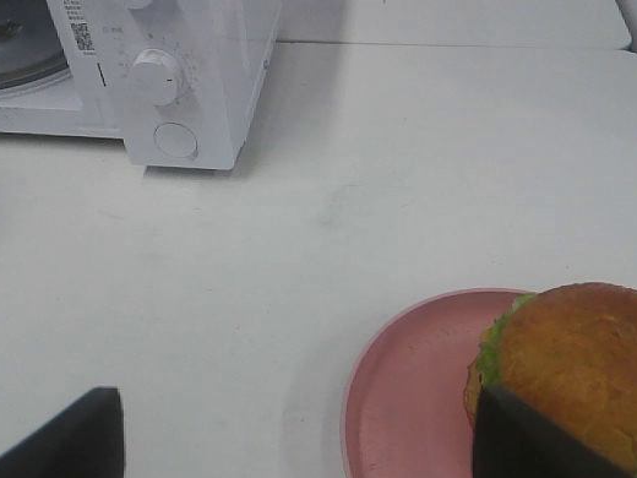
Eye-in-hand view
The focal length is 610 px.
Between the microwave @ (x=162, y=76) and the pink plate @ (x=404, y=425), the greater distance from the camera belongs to the microwave.
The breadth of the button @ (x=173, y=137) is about 3.6 cm.
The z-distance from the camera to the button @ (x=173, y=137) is 50.8 cm.
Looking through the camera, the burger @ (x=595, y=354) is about 29.0 cm away.
